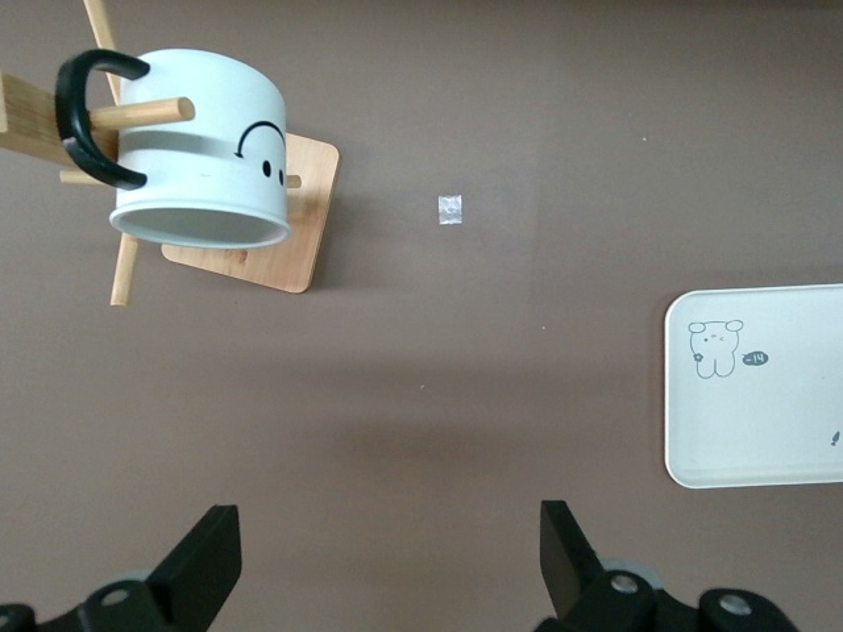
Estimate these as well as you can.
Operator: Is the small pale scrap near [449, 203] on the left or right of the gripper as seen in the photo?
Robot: right
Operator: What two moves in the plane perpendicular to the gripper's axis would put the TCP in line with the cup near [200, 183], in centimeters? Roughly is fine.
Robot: left by 10, up by 12
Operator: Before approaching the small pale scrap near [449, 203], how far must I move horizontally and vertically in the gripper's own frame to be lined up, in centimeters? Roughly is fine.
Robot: right by 4, up by 15
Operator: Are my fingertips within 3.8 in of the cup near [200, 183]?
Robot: No.
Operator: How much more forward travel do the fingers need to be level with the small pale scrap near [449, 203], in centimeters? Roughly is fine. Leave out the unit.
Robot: 39
